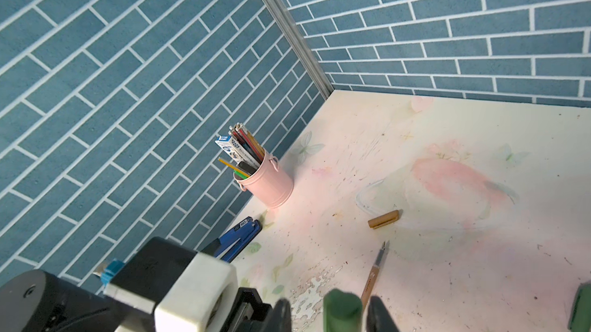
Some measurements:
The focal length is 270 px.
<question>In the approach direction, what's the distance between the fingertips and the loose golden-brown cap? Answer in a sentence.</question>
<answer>The approach depth from the fingertips to the loose golden-brown cap is about 330 millimeters.</answer>
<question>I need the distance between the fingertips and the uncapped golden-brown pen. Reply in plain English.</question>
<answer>Distance from the fingertips to the uncapped golden-brown pen: 386 millimeters.</answer>
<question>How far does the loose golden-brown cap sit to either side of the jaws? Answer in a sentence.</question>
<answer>To be in line with the loose golden-brown cap, the fingertips should slide 110 millimeters to the right.</answer>
